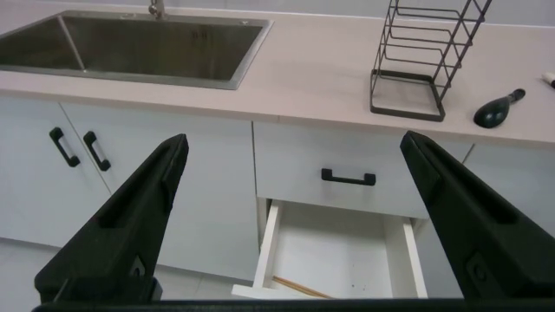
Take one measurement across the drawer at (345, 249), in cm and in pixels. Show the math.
Actual span ≈ 32.4 cm
Endpoints: (261, 249), (416, 249)
Span in pixels = 416 - 261 = 155 px
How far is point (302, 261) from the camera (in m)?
0.711
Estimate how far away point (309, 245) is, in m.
0.742
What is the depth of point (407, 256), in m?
0.598
